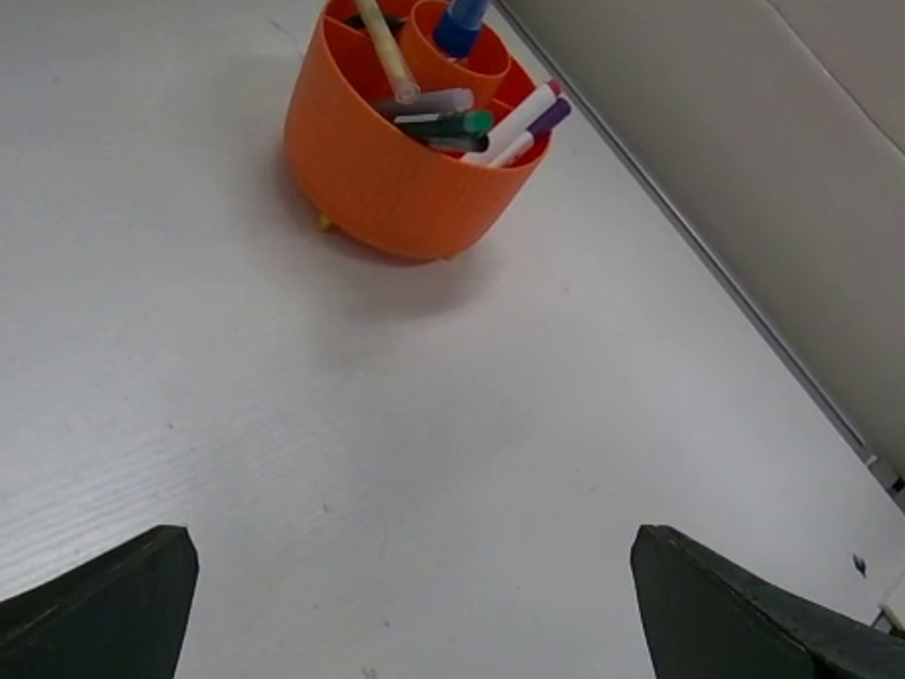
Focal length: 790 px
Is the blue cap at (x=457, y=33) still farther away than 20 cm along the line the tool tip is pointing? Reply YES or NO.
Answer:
YES.
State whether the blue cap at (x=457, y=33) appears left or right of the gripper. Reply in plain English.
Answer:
I'm going with right.
